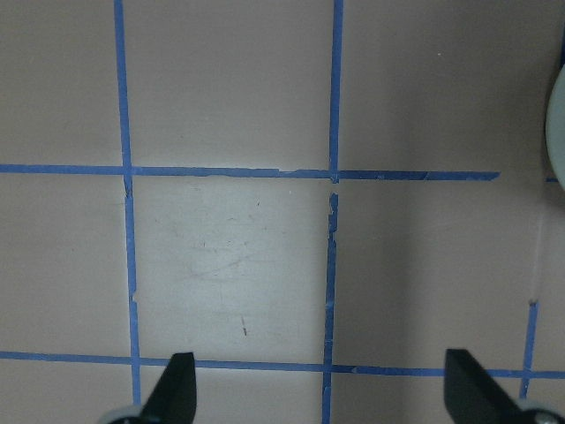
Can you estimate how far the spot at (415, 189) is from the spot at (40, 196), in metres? 0.436 m
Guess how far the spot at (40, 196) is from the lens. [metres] 0.482 m
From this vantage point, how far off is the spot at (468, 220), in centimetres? 46.6 cm
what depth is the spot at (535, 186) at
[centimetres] 45.7 cm
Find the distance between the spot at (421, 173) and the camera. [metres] 0.459 m
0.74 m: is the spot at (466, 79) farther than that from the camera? No
